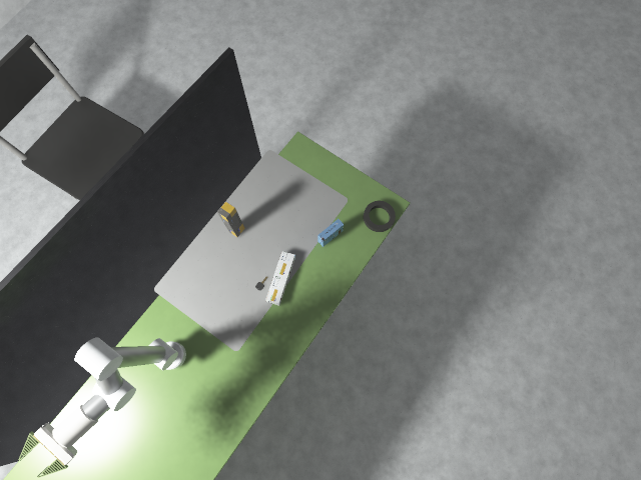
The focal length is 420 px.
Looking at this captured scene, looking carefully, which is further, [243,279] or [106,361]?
[243,279]

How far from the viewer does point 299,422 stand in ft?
6.764

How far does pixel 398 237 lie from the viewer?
2.356m

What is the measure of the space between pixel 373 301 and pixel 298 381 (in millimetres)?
558

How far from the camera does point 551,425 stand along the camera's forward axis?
6.764 ft

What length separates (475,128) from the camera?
8.440 feet

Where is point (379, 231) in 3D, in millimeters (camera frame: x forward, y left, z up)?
(1510, -209, 30)

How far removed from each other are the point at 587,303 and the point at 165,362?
6.958 ft

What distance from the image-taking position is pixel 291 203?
5.085 feet

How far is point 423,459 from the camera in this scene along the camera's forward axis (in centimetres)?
201.4

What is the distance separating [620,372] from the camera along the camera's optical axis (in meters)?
2.139

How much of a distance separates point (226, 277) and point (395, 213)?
0.633m

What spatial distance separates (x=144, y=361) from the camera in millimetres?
1129

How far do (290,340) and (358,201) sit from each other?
1.808 ft

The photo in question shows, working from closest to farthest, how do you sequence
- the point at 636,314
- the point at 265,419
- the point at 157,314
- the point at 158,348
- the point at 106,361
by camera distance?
the point at 106,361, the point at 158,348, the point at 157,314, the point at 265,419, the point at 636,314

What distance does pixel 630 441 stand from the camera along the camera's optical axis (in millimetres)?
2041

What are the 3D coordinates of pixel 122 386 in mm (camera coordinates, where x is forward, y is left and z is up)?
(1018, 475, -353)

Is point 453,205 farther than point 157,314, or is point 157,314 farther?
point 453,205

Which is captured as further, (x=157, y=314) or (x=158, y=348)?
(x=157, y=314)

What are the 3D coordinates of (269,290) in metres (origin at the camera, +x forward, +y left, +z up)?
(1.415, 0.169, -0.169)

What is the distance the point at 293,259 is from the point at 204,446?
2.120 ft

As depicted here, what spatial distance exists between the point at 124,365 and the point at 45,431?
8.32 inches

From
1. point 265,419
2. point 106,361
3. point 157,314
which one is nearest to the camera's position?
point 106,361
